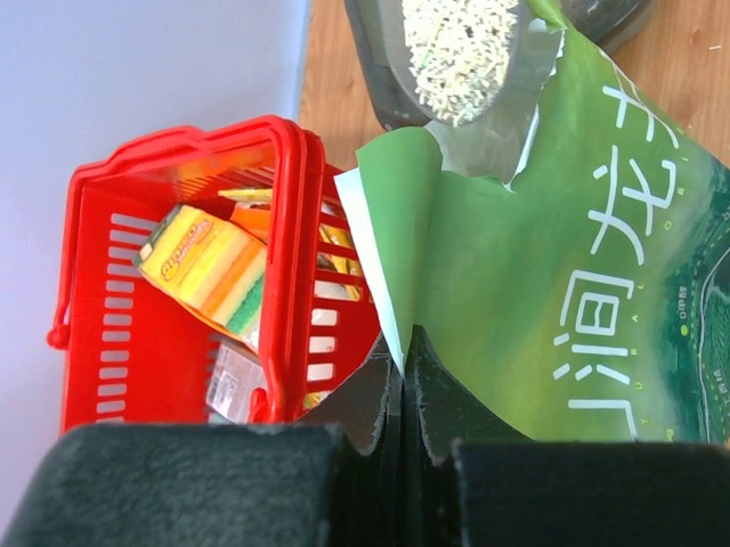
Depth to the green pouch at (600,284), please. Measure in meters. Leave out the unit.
0.177

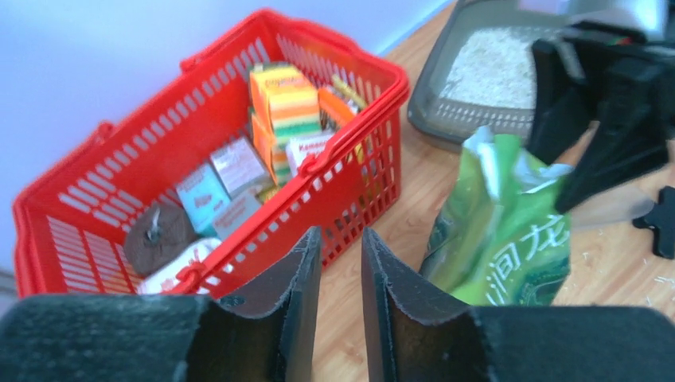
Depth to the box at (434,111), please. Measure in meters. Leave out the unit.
0.540

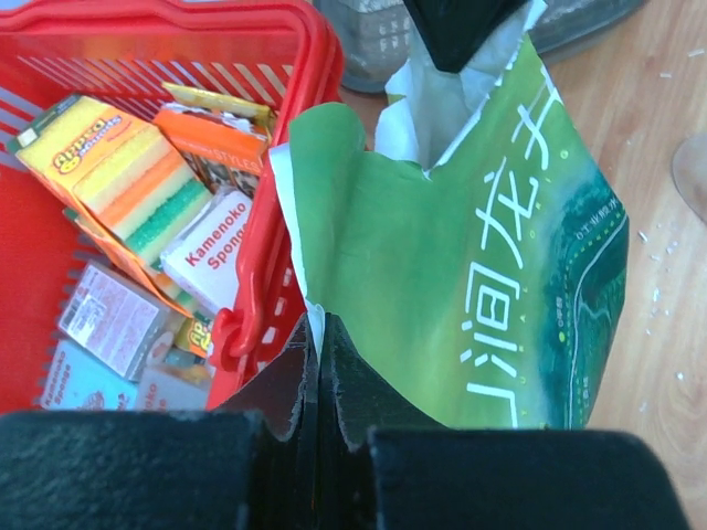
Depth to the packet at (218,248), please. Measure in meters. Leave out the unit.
0.293

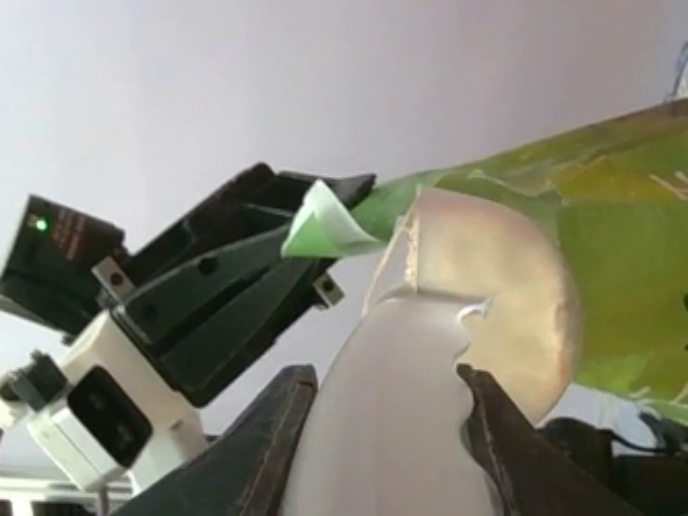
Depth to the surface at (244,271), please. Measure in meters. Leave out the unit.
0.386

